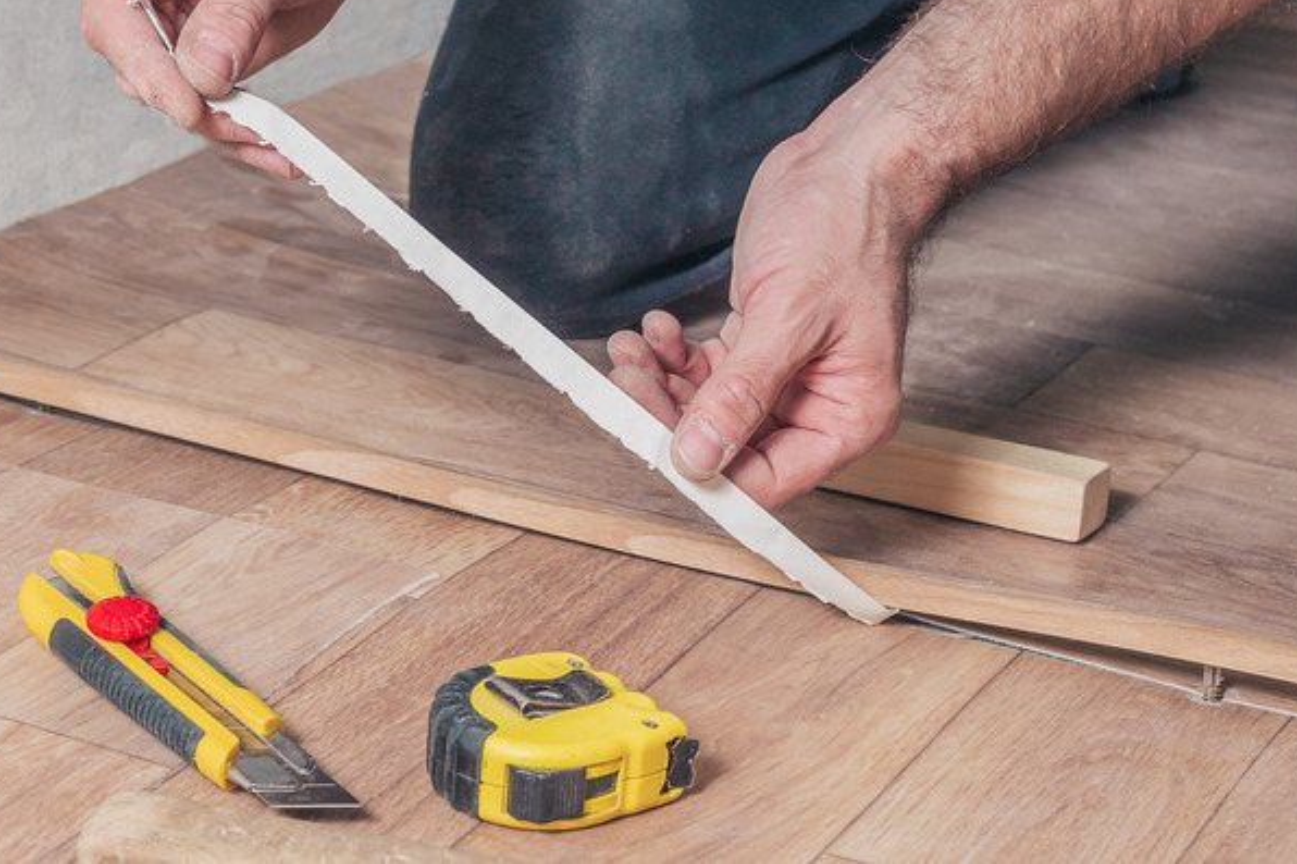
1. Which one is less deep in the scene, the tape measure or the wood spacer block?
the tape measure
2. Which one is less deep in the scene, pixel (899, 651) or pixel (1054, 266)?
pixel (899, 651)
3. Which one is less deep in the scene, pixel (503, 168) or pixel (590, 588)?
pixel (590, 588)
4. Could you work out the distance between pixel (590, 588) and the tape measure at (553, 745), in mm?
I'd say 147mm.
5. Report the point-to-point distance between the wood spacer block at (984, 482) and pixel (899, 651). Give it in mm.
About 90mm, straight-line.
